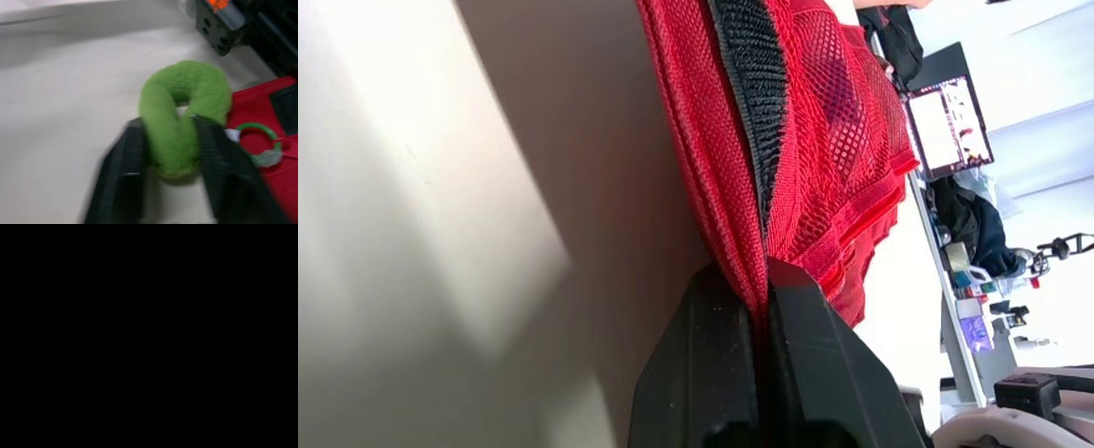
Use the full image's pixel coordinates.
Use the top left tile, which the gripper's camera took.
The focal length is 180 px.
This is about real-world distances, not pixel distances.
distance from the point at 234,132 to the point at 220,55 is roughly 5 centimetres
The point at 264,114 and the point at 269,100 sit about 1 centimetre from each other.
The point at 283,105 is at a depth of 10 centimetres.
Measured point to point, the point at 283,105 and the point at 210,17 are 7 centimetres apart.
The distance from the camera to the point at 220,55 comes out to 12 centimetres.
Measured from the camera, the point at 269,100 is 11 centimetres away.
